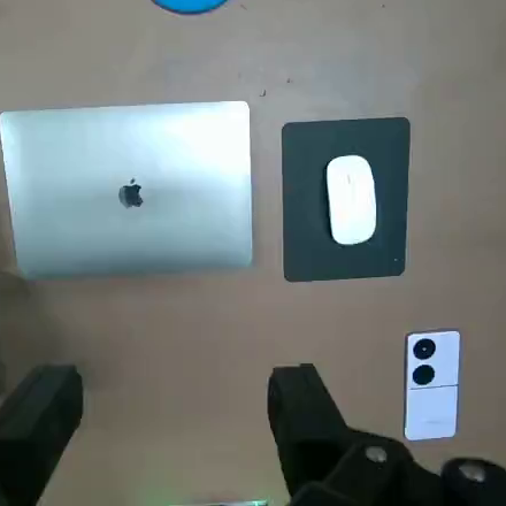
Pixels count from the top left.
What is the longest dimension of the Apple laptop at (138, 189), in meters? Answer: 0.304m
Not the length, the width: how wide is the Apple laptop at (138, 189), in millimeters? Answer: 208mm
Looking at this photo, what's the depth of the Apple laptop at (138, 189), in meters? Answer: 0.562m
